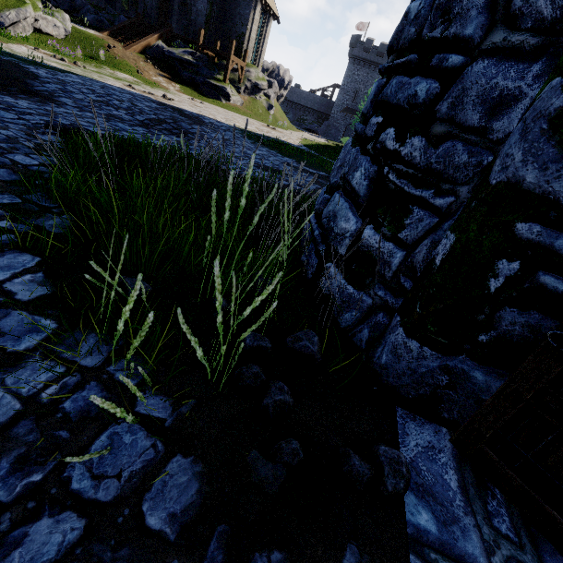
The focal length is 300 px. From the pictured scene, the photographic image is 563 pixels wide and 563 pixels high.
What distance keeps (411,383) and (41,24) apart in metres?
28.7

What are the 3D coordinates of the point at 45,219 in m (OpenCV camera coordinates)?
(-2.27, -0.61, 2.88)

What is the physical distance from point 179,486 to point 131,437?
0.34 meters

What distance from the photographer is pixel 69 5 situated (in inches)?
1006

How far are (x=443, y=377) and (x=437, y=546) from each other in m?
0.91

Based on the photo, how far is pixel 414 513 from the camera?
5.18 ft

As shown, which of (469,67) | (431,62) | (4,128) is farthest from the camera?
(4,128)

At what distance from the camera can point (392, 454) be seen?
1752 millimetres

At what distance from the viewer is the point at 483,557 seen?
1494 millimetres

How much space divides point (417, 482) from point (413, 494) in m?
0.09

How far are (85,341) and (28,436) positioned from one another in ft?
1.92

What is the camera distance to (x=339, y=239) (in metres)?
2.97

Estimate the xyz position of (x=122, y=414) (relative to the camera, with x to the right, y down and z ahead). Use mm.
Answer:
(-744, 623, 1404)

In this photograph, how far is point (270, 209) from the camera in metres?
4.54

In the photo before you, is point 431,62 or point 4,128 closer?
point 431,62

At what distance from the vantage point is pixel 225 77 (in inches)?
1013

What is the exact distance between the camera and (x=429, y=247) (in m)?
2.25

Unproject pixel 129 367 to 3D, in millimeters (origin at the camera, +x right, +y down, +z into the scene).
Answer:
(-910, 517, 1797)

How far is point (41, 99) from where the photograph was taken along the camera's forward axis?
23.1 feet

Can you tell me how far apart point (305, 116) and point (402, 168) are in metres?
68.9

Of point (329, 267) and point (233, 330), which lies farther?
point (329, 267)

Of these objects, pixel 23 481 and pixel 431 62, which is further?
pixel 431 62

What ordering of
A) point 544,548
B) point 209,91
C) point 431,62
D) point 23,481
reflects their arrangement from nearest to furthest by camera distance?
1. point 23,481
2. point 544,548
3. point 431,62
4. point 209,91
